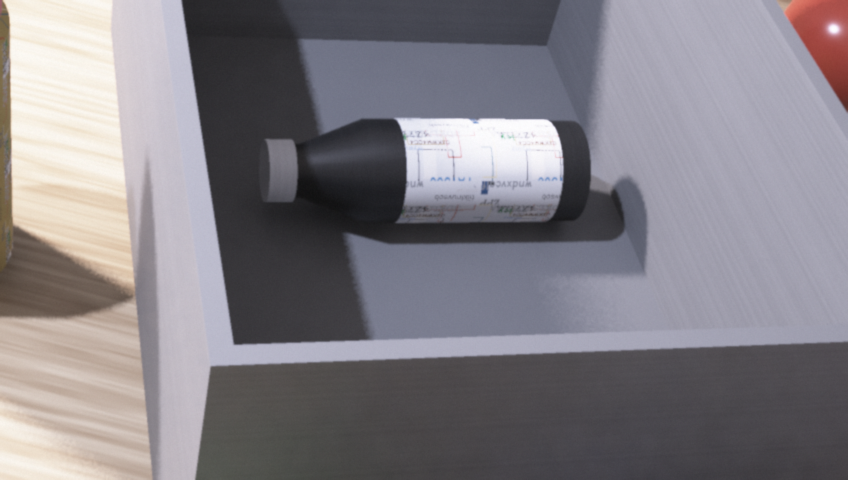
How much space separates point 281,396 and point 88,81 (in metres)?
0.371

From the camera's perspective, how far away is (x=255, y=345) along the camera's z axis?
0.406 meters

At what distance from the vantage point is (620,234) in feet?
2.381

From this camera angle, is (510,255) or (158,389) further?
(510,255)

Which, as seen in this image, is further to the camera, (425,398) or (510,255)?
(510,255)

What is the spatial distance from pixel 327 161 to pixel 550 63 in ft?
0.690

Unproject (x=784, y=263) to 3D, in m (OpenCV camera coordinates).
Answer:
(0.149, 0.010, 0.580)

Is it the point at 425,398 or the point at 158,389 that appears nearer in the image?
the point at 425,398

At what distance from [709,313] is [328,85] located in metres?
0.250

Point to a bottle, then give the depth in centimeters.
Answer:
[435,170], 66.7 centimeters

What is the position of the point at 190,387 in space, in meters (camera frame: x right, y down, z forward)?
(-0.074, 0.047, 0.443)

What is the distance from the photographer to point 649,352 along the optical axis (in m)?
0.437

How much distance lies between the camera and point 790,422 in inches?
19.03

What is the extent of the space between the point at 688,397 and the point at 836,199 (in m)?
0.129

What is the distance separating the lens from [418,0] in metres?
0.789

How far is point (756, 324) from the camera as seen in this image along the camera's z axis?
1.975ft

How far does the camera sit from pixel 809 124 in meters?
0.560

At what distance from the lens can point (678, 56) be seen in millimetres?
669
